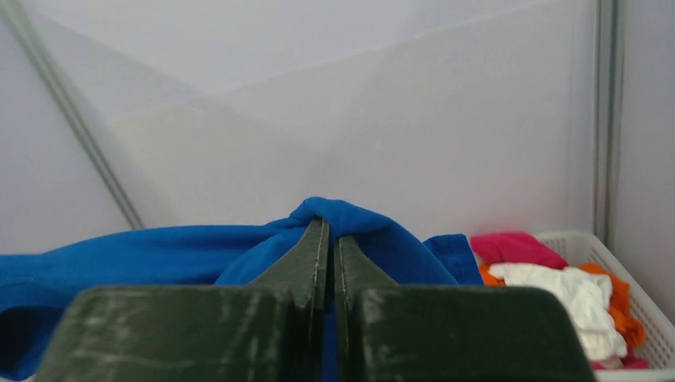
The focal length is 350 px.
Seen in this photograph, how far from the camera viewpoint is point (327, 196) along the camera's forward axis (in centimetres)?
85.9

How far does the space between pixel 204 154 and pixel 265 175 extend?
0.171m

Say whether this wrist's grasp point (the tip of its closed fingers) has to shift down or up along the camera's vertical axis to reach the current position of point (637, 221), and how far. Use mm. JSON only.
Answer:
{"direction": "down", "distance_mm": 36}

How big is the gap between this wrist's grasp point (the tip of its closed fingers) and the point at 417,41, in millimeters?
614

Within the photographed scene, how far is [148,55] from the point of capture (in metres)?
0.795

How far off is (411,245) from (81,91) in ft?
3.466

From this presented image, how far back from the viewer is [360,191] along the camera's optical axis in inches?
32.80

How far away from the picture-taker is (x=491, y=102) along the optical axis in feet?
2.228

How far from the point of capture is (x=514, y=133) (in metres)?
0.696

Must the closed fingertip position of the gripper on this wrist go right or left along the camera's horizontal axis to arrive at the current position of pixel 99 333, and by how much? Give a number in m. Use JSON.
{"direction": "left", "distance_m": 0.019}

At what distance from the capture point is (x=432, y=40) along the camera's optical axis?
0.653 meters

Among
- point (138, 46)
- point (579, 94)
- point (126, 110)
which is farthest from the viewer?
point (126, 110)

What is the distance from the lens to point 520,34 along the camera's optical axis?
617 millimetres

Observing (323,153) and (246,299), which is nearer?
(246,299)

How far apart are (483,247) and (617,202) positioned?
26.8 centimetres

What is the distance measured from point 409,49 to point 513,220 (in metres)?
0.444

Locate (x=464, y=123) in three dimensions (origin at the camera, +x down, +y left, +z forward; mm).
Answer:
(-142, -258, 709)

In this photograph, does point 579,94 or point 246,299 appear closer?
point 246,299

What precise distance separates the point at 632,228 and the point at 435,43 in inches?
19.72

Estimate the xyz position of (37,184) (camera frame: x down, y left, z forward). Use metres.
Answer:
(-0.020, 0.734, 0.828)

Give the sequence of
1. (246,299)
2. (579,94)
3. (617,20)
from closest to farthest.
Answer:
(246,299) < (617,20) < (579,94)

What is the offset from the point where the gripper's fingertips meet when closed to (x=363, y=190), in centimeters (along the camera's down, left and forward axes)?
(-2.1, -6.0, 68.1)

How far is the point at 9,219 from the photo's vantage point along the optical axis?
76.6cm

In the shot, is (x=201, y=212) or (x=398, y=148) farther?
(x=201, y=212)

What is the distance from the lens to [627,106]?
0.589 meters

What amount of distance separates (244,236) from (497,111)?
0.662m

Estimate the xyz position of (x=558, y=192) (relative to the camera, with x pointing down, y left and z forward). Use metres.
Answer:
(0.000, -0.468, 0.730)
